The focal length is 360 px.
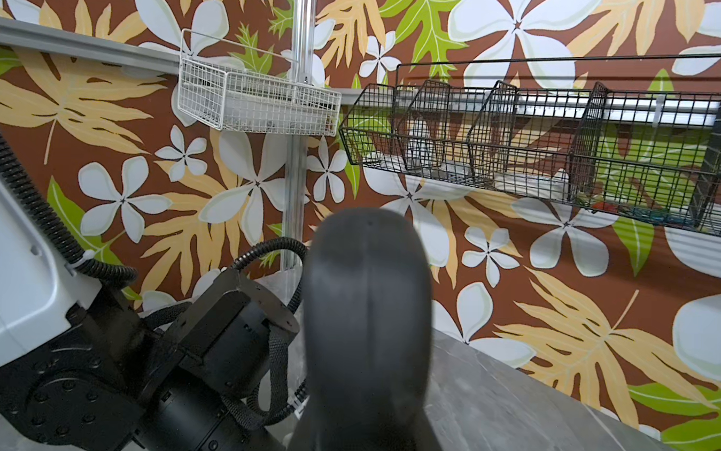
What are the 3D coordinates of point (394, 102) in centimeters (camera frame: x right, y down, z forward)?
(6.3, -21.1, 65.3)

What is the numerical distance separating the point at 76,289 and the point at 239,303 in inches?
3.72

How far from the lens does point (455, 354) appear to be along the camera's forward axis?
614 millimetres

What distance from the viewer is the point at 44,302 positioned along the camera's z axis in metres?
0.20

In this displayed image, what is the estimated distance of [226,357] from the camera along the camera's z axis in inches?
9.99

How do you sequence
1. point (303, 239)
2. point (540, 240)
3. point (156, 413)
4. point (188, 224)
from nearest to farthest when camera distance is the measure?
point (156, 413) → point (540, 240) → point (188, 224) → point (303, 239)

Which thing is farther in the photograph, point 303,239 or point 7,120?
point 303,239

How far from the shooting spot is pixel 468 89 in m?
0.57

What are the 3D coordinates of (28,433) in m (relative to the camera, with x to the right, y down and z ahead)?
(-0.190, 0.110, 0.209)

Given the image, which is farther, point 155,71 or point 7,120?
point 155,71

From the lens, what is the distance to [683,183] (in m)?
0.44

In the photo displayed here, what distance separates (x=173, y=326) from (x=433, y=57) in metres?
0.57

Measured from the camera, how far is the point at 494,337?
0.63 meters

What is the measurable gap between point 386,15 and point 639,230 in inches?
21.10

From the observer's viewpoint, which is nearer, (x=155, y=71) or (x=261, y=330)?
(x=261, y=330)

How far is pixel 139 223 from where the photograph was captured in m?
0.65

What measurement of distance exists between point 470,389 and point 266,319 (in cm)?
39.1

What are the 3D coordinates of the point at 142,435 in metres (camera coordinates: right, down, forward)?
(-0.148, 0.132, 0.249)

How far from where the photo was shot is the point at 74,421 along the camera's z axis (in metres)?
0.21

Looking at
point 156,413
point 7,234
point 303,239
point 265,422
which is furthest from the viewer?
point 303,239

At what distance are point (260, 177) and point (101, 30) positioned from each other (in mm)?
376

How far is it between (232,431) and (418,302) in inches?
10.20

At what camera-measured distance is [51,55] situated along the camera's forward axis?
50.5 centimetres
